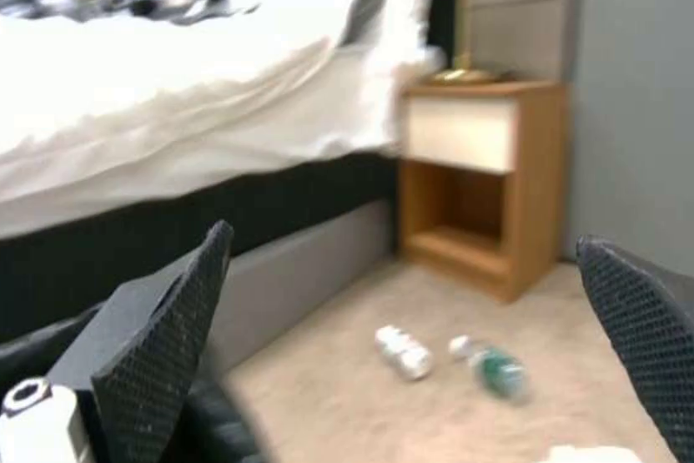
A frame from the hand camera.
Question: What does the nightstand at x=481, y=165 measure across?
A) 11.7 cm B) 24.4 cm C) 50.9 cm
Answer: C

